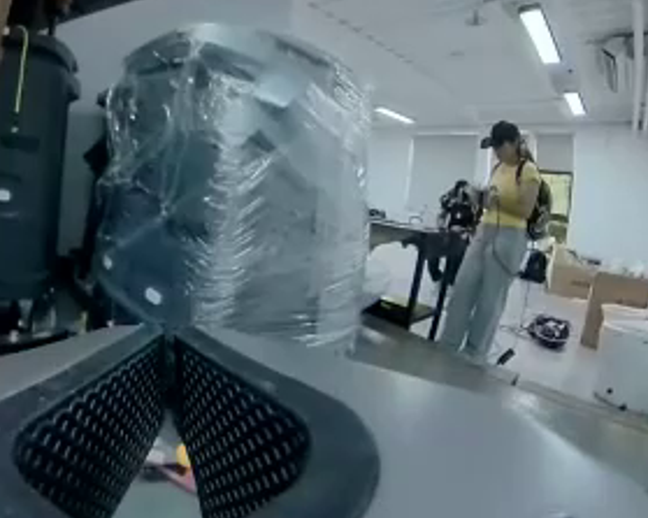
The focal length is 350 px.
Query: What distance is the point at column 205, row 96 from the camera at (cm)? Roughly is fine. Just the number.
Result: 65
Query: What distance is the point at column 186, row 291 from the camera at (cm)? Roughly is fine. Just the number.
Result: 73
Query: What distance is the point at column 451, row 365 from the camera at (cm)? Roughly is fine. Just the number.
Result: 185
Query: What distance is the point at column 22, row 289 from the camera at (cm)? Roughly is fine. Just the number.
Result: 80
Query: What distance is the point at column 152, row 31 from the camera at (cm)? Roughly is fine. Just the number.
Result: 150
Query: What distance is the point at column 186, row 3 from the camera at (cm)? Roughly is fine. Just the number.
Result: 161
